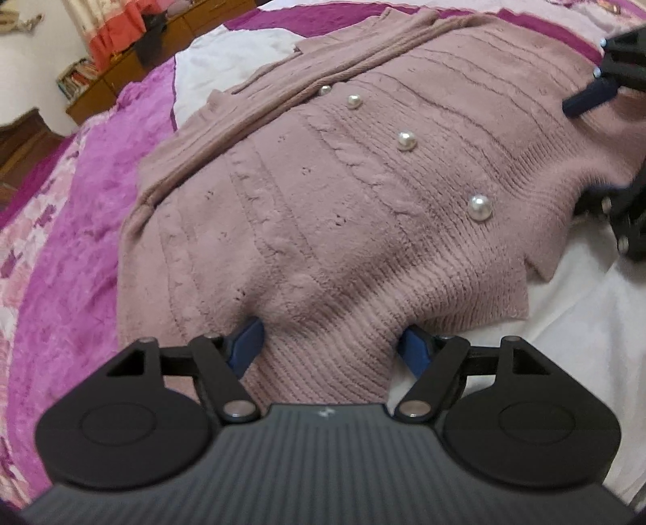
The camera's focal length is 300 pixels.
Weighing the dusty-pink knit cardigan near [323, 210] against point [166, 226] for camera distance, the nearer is the dusty-pink knit cardigan near [323, 210].
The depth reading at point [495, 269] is 117 mm.
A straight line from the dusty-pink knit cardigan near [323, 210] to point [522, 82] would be 189 mm long.
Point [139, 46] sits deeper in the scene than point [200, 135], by 1207 mm.
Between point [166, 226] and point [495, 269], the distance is 224 mm.
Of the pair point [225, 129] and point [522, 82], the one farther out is point [225, 129].
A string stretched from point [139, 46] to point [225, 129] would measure 2324 mm.
